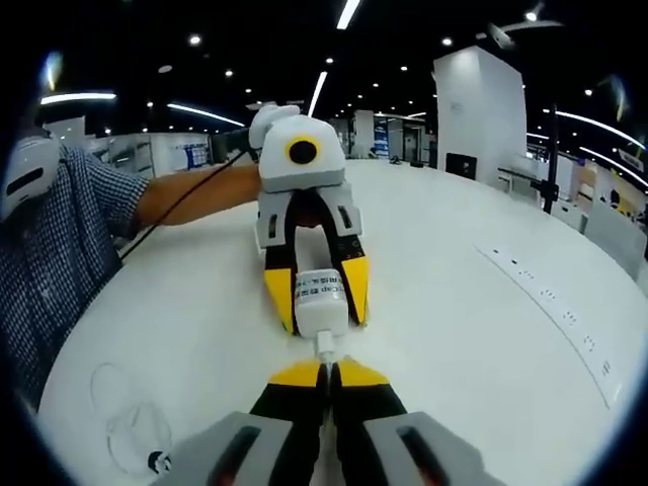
How far from the camera would you say the spot at pixel (216, 358) is? Roughly is fine. Tell me briefly.
13 cm, roughly.
Would you say the white table near (485, 335) lies more than 20 cm from where the camera is? Reply YES or NO.
NO
Tell me the distance between the white table near (485, 335) and the spot at pixel (488, 286). Roughly is fine. Tell me briefly.
The distance is about 8 cm.
Check whether the spot at pixel (237, 189) lies at a greater depth than the spot at pixel (155, 172). Reply YES or NO.
NO
In this picture, how far from the camera is the spot at pixel (380, 169)? Roughly is fine. Tell me briefly.
It's roughly 99 cm from the lens.
i need the depth for the spot at pixel (435, 230)
Roughly is fine. Tell me briefly.
Around 31 cm.
